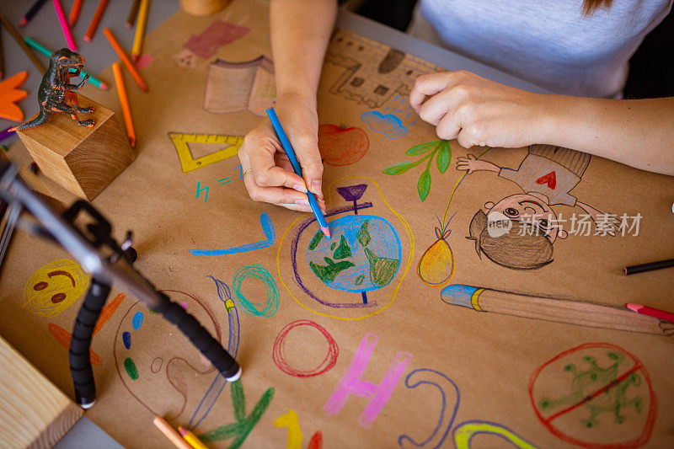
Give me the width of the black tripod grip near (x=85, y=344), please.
0.018 metres
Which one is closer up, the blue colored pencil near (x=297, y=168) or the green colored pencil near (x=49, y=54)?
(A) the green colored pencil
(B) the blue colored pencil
B
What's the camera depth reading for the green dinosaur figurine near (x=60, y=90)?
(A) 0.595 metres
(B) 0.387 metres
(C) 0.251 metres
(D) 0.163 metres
A
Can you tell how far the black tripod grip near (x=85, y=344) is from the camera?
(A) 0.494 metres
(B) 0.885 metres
A
